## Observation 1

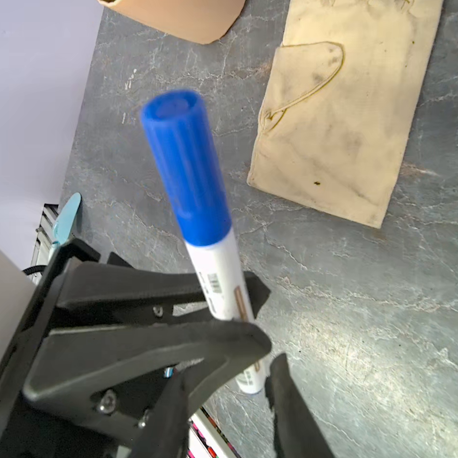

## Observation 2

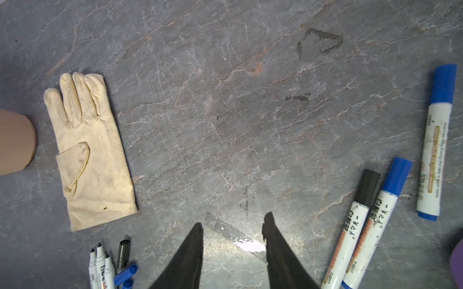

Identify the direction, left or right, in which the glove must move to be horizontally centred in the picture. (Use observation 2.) right
